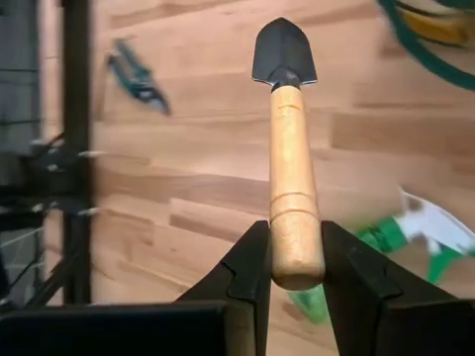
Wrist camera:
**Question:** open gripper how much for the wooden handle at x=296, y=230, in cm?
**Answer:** 1.5 centimetres

